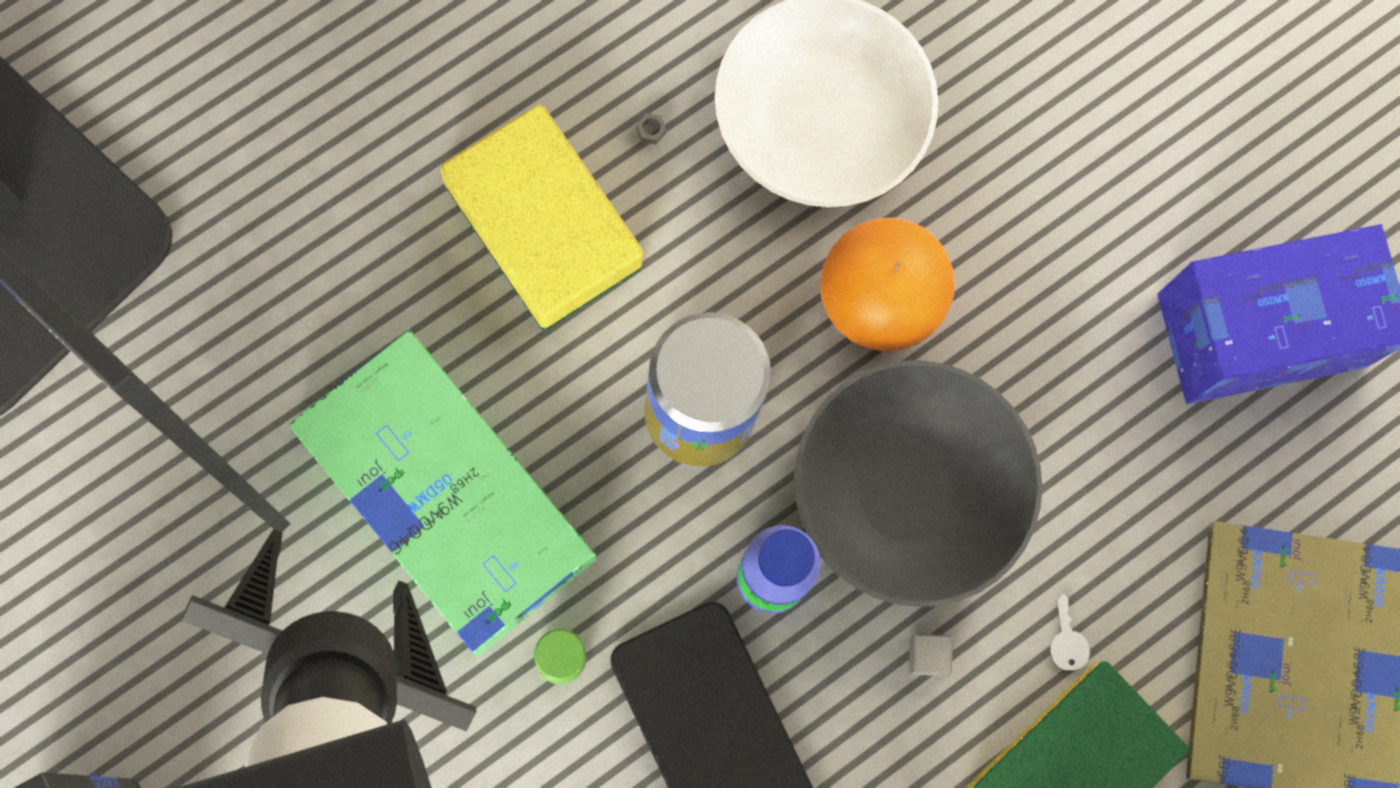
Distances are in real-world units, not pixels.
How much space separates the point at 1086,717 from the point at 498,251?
43.4 centimetres

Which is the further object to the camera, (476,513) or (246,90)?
(246,90)

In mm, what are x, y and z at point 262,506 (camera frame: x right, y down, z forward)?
(-214, 55, 998)

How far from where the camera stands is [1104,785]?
3.803 ft

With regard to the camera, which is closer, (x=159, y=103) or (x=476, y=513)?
(x=476, y=513)

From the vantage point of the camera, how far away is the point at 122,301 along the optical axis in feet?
3.985

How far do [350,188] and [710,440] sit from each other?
0.944 feet

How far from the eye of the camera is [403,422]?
46.27 inches

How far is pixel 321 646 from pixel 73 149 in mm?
508

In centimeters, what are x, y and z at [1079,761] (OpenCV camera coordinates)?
(21.6, 20.9, 116.1)

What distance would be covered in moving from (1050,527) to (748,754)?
0.740 feet

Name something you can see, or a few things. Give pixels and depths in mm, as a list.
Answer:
- box (1282, 313): 1170 mm
- bowl (826, 101): 1259 mm

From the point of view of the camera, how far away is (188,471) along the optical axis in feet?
3.933

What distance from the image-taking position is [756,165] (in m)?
1.234

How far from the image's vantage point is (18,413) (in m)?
1.201

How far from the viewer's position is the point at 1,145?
1.223m

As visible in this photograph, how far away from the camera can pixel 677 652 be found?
1183 mm
